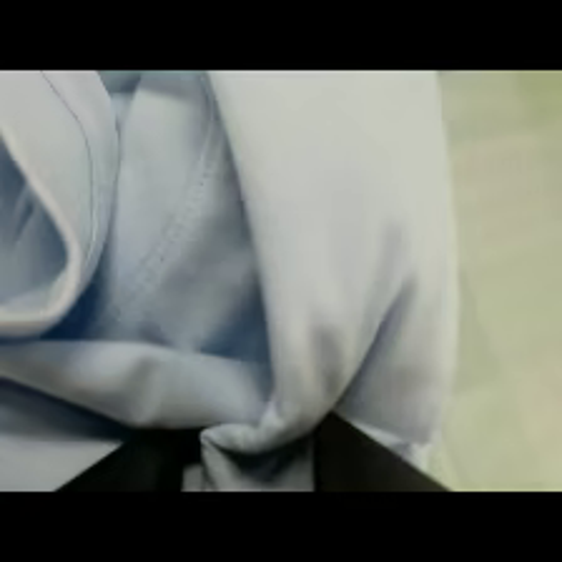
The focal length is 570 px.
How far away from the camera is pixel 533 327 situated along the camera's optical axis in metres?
0.207

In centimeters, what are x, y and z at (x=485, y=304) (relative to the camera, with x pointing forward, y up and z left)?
(20.6, 0.3, -8.6)

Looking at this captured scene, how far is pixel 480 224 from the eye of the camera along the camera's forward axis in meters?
0.206

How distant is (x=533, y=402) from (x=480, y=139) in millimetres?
96

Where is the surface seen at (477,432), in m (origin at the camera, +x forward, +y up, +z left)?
(0.207, -0.043, -0.084)

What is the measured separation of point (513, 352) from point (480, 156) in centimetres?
7.1

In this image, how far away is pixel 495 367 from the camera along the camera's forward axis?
20.7 centimetres

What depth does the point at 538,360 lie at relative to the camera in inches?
8.15

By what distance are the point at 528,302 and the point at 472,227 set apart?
3.4 cm

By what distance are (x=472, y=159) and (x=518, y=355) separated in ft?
0.236

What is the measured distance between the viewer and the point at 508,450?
0.208 meters

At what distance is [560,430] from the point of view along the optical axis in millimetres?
208

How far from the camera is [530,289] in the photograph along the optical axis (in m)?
0.207

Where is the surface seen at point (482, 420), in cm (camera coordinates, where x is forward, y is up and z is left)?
(20.7, -3.9, -8.6)

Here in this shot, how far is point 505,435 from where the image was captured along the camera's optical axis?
0.208 m

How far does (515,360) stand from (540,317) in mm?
18

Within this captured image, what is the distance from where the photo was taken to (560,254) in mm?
207

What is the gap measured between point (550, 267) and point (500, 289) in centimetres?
2.0
